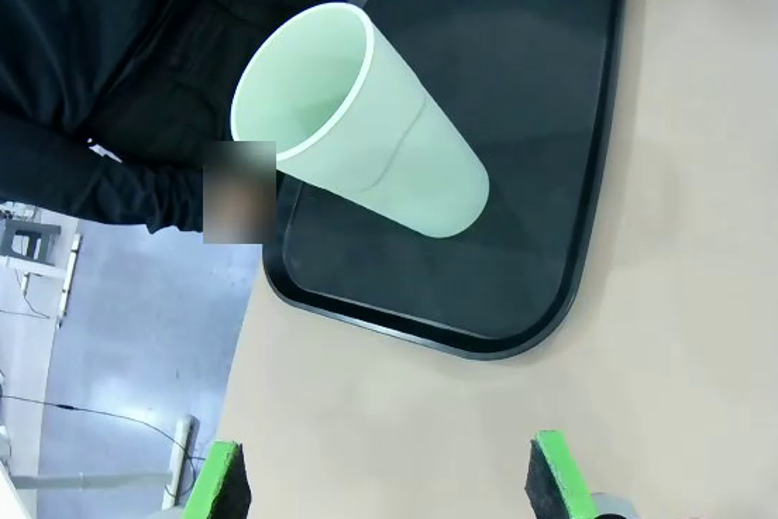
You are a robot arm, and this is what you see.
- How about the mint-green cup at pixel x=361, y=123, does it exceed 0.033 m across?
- Yes.
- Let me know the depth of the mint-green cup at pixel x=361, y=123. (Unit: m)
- ~0.211 m.
